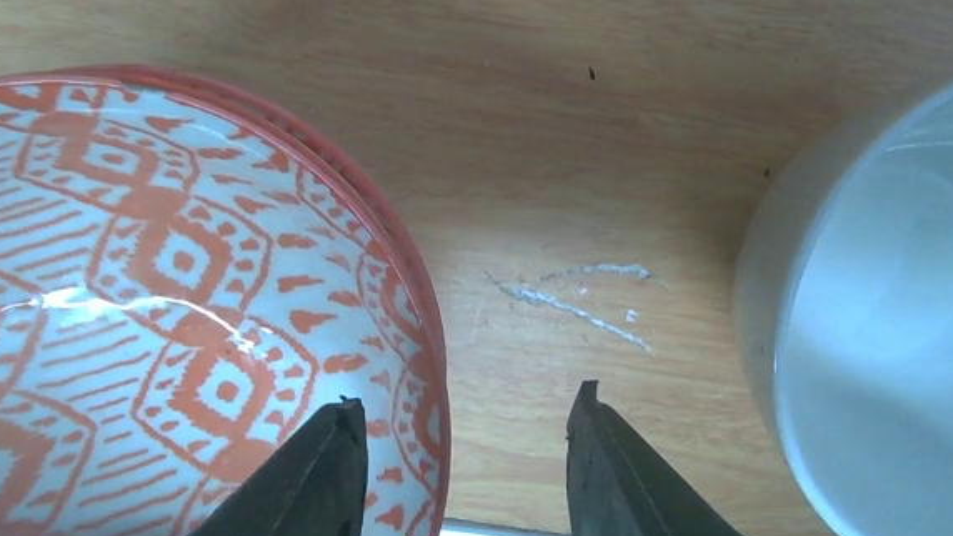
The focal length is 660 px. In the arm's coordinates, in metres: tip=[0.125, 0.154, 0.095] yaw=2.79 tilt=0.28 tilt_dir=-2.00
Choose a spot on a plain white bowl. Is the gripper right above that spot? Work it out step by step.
Plain white bowl: at (887, 347)
Where the gripper would land: (466, 406)
Error right in the image ≈ 0.121 m
Error up in the image ≈ -0.020 m, ignoring height (the point only appears above the landing spot because of the viewpoint)
Image right, in the arm's axes = (cos(yaw), sin(yaw)) = (cos(2.79), sin(2.79)) = (-0.939, 0.344)
Image up, in the arm's axes = (-sin(yaw), cos(yaw)) = (-0.344, -0.939)
Move = error right × image right + error up × image up = 0.121 × (-0.939, 0.344) + (-0.020) × (-0.344, -0.939) = (-0.107, 0.060) m
New position = tip + move = (0.125, 0.154) + (-0.107, 0.060) = (0.018, 0.214) m
Distance to move = √((-0.107)² + 0.060²) = 0.123 m
Lined up (within 0.02 m)? 0.123 ≥ 0.02, so no
